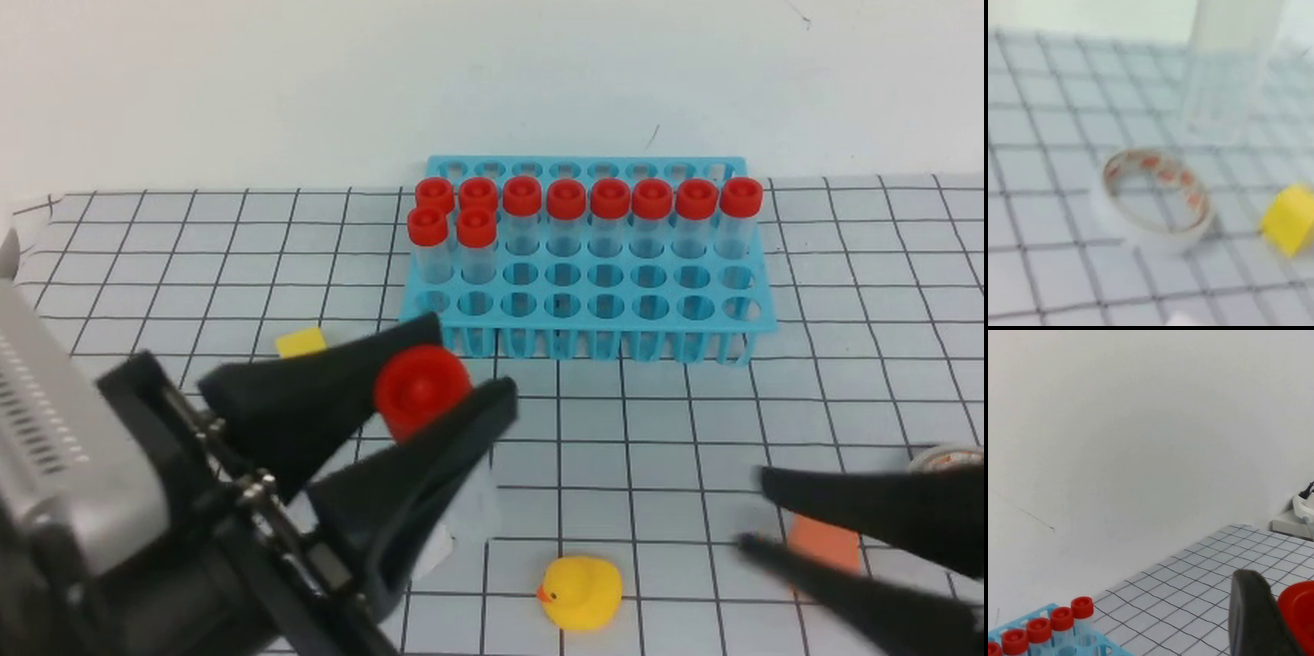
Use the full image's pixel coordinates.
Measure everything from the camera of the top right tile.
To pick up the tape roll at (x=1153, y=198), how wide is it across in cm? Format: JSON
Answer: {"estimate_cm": 8.5}
